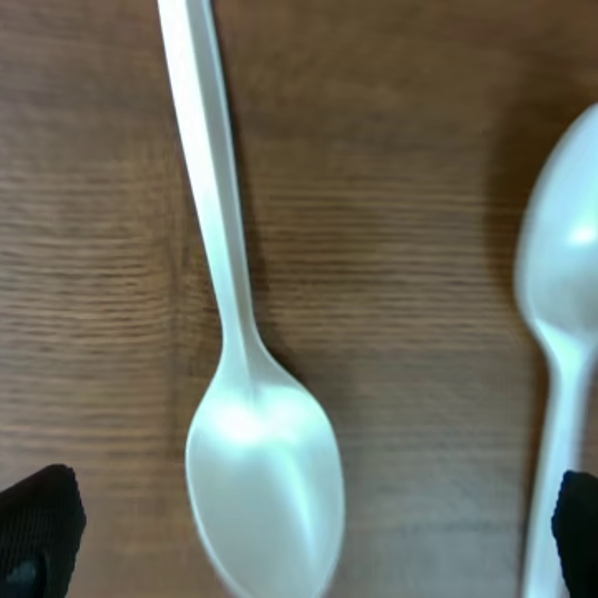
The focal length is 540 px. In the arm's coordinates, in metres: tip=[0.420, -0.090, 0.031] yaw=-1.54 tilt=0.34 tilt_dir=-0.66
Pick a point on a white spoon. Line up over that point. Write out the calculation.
White spoon: pixel (264, 480)
Spot straight below the gripper: (284, 417)
Error right in the picture ≈ -0.005 m
Error up in the picture ≈ -0.016 m
Picture right, in the arm's axes = (cos(yaw), sin(yaw)) = (cos(-1.54), sin(-1.54)) = (0.031, -1.000)
Picture up, in the arm's axes = (-sin(yaw), cos(yaw)) = (1.000, 0.031)
Move = error right × picture right + error up × picture up = -0.005 × (0.031, -1.000) + (-0.016) × (1.000, 0.031) = (-0.016, 0.005) m
New position = tip + move = (0.420, -0.090) + (-0.016, 0.005) = (0.404, -0.085) m
Distance to move = √((-0.016)² + 0.005²) = 0.017 m
Already lined up (within 0.02 m)? 0.017 < 0.02, so yes
